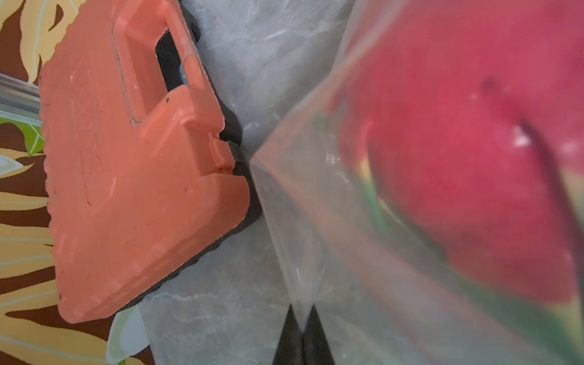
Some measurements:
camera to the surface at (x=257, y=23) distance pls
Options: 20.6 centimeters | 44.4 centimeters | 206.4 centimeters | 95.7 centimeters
20.6 centimeters
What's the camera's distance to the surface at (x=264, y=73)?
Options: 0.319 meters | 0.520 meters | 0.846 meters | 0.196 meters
0.196 meters
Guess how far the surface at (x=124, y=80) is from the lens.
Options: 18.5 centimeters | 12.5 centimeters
18.5 centimeters
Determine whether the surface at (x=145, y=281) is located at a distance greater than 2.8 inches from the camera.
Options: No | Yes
Yes
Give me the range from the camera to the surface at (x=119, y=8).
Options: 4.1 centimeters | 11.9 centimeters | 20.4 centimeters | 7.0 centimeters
20.4 centimeters
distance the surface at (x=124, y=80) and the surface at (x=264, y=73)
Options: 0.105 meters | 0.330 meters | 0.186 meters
0.105 meters
